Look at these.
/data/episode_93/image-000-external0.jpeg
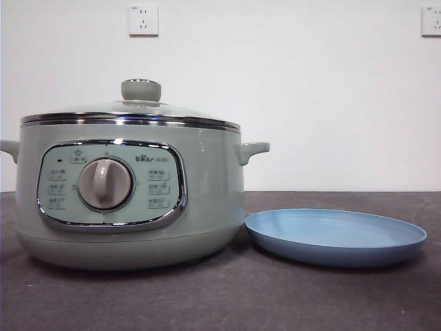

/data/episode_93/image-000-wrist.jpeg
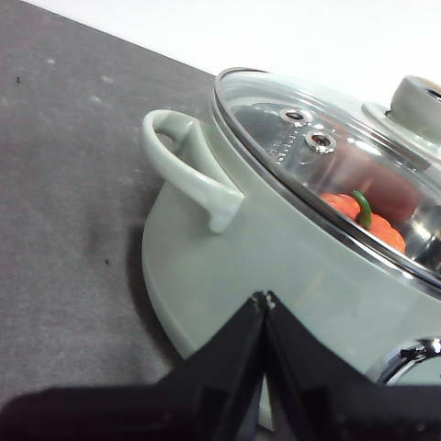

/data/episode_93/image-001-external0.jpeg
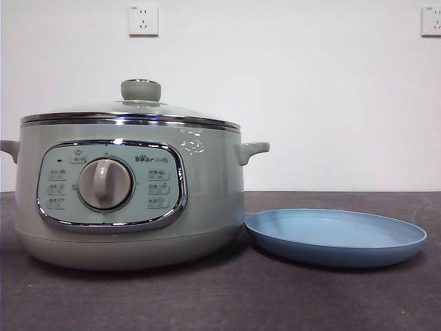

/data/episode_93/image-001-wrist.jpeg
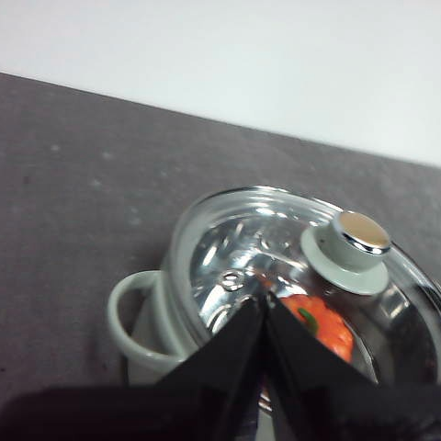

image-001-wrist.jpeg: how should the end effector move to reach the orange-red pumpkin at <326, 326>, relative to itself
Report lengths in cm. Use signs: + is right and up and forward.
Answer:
[+5.0, -12.3, +16.6]
